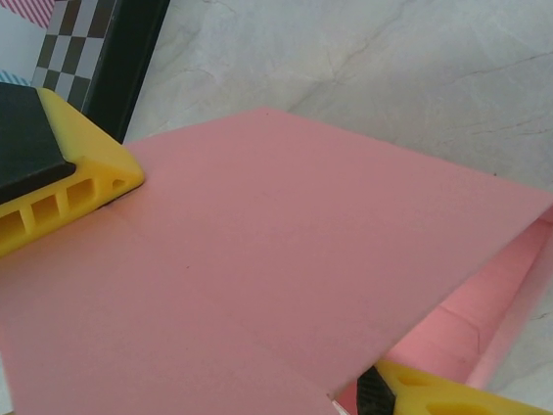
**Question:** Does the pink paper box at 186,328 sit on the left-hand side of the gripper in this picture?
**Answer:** Yep.

